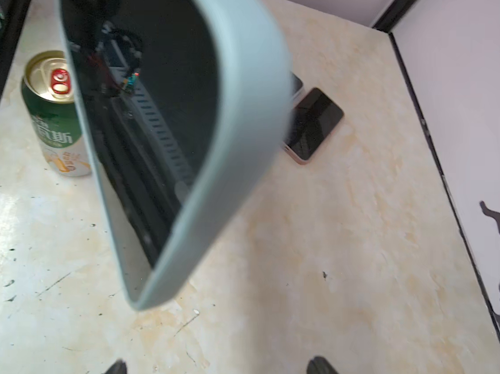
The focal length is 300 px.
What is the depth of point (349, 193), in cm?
46.5
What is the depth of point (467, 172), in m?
0.548
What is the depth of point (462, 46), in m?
0.576
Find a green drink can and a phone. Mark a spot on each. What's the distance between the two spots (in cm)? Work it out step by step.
Green drink can: pixel (48, 87), depth ≈ 24.7 cm
Phone: pixel (319, 114), depth ≈ 49.6 cm
Offset across the image ≈ 31.4 cm
Depth offset = 49.6 - 24.7 = 24.9 cm
Total distance = sqrt(offset across the image^2 + depth offset^2) = sqrt(31.4^2 + 24.9^2) = 40.1 cm
